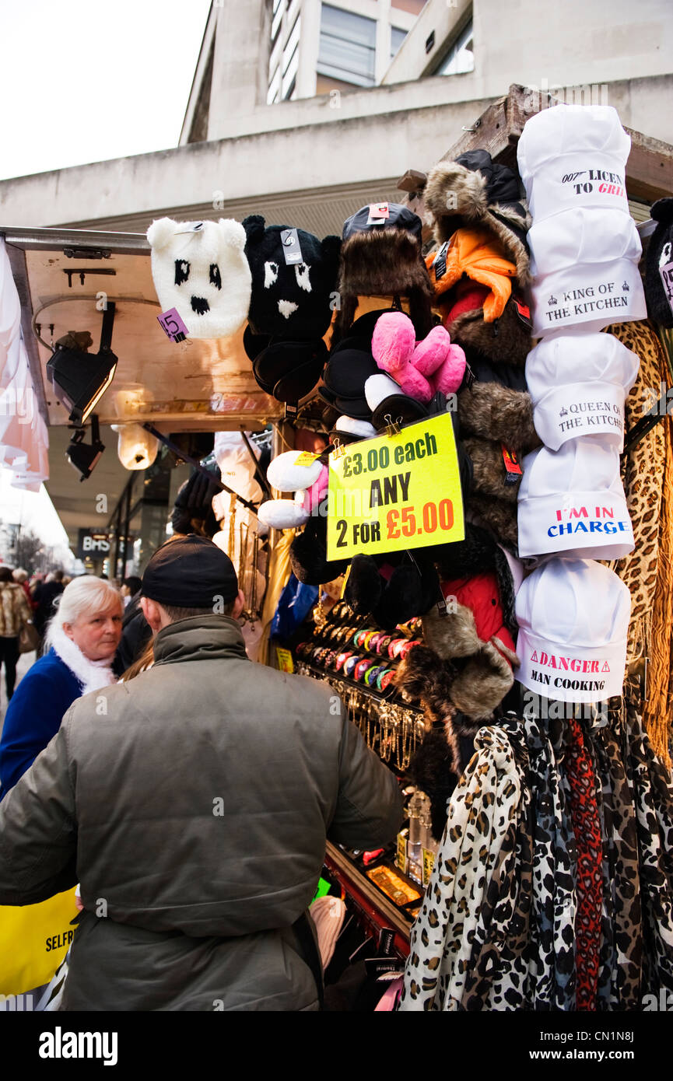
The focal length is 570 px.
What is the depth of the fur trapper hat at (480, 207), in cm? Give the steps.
Edge pixels: (441, 162), (526, 285)
Physical size ≈ 41.7 cm
Size in pixels = √((526 − 441)² + (285 − 162)²) = 150 px
Depth = focal length × physical size ÷ size in pixels = 570 × 41.7 ÷ 150 = 158.5 cm
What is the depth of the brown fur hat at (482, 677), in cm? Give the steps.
Edge pixels: (506, 648), (461, 713)
Physical size ≈ 21.6 cm
Size in pixels = √((506 − 461)² + (713 − 648)²) = 79 px
Depth = focal length × physical size ÷ size in pixels = 570 × 21.6 ÷ 79 = 155.8 cm
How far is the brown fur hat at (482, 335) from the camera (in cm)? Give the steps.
Edge pixels: (446, 327), (532, 327)
Physical size ≈ 23.9 cm
Size in pixels = 532 − 446 = 86 px
Depth = focal length × physical size ÷ size in pixels = 570 × 23.9 ÷ 86 = 158.4 cm
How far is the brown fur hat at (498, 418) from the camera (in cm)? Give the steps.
Edge pixels: (459, 417), (533, 417)
Physical size ≈ 20.0 cm
Size in pixels = 533 − 459 = 74 px
Depth = focal length × physical size ÷ size in pixels = 570 × 20.0 ÷ 74 = 154.1 cm
